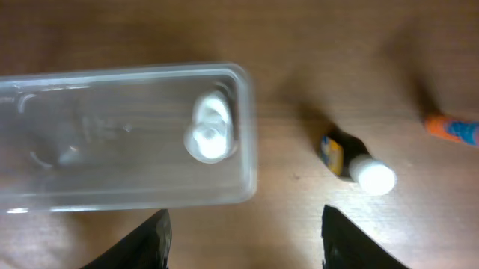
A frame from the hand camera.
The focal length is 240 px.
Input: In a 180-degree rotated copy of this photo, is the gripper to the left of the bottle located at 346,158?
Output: No
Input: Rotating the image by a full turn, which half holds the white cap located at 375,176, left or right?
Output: Right
